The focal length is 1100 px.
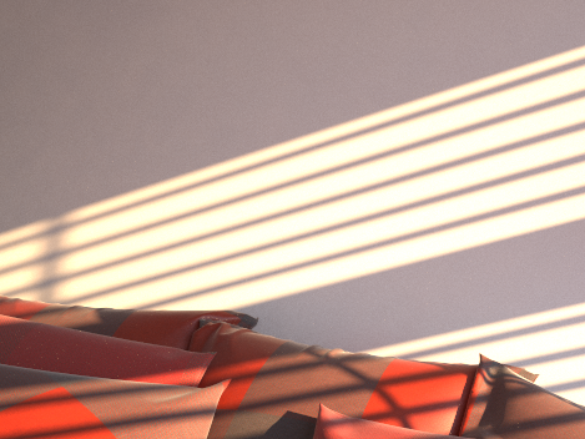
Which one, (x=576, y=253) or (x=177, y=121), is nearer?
(x=576, y=253)

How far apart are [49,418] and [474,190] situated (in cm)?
102

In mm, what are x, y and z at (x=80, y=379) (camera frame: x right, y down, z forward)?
(-406, 308, 2131)

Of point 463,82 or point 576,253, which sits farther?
point 463,82

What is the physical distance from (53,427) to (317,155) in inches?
37.4

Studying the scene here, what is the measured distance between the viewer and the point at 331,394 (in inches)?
84.4

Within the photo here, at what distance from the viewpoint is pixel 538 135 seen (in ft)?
7.73

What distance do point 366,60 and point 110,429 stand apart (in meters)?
1.07

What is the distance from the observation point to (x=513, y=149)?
7.81 ft

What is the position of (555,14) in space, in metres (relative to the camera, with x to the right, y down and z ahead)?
(0.56, -0.43, 2.37)

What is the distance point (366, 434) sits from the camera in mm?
1935

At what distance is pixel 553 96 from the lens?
2350 millimetres

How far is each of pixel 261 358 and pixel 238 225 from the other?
1.66 ft

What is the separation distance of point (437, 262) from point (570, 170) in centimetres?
35

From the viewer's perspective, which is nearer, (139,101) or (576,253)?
(576,253)

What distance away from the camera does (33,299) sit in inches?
118

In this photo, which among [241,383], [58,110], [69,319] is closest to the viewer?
[241,383]

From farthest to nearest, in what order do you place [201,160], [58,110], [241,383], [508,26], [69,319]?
[58,110], [201,160], [69,319], [508,26], [241,383]

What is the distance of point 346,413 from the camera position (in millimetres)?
2104

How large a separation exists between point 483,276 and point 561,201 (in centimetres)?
23

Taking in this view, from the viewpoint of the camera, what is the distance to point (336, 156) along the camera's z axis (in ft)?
8.51

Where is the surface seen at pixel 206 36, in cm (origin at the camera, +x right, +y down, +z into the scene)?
(-21, -45, 281)

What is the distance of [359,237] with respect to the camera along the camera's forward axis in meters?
2.54
